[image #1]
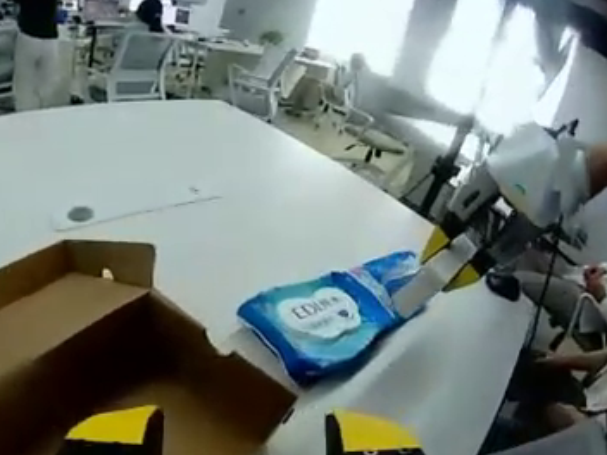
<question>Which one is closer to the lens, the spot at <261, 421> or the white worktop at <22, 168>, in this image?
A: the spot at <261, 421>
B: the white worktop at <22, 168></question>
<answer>A</answer>
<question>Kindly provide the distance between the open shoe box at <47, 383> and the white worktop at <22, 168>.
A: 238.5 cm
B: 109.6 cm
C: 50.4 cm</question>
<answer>C</answer>
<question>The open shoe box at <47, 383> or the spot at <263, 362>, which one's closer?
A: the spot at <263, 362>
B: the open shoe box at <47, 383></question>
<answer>B</answer>
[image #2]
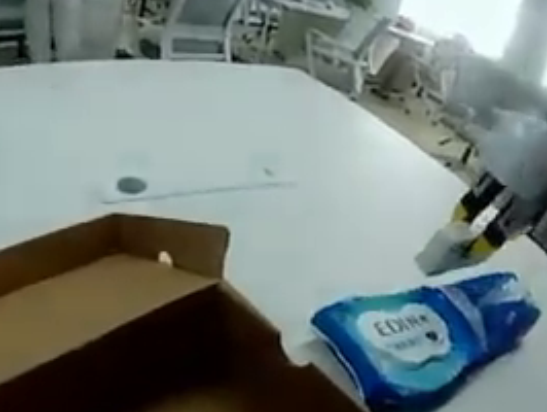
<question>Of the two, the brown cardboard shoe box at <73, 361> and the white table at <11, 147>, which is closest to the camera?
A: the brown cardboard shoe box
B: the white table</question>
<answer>A</answer>
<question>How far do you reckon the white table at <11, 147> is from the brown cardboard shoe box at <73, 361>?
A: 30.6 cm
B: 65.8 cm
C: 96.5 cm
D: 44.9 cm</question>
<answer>D</answer>
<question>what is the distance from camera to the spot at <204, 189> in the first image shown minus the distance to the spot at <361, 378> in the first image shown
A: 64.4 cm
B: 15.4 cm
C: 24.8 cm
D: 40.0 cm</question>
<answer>C</answer>
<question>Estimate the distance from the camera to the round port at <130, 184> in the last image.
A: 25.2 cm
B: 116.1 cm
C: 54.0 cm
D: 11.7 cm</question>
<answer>C</answer>
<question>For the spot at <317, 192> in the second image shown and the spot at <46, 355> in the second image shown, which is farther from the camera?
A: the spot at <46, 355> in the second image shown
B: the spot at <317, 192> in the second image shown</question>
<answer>B</answer>
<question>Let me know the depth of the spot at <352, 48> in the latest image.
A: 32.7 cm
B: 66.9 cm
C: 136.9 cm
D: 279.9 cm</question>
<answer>D</answer>
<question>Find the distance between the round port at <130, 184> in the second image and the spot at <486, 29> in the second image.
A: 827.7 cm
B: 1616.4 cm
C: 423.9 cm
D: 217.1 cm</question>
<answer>C</answer>
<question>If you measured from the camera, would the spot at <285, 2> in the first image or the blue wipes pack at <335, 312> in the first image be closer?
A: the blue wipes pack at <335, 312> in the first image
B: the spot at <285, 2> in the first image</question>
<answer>A</answer>
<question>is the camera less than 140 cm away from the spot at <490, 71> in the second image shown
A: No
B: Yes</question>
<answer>A</answer>
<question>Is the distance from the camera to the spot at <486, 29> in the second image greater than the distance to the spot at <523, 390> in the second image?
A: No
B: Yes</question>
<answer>B</answer>
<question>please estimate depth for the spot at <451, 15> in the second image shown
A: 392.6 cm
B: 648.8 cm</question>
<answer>A</answer>
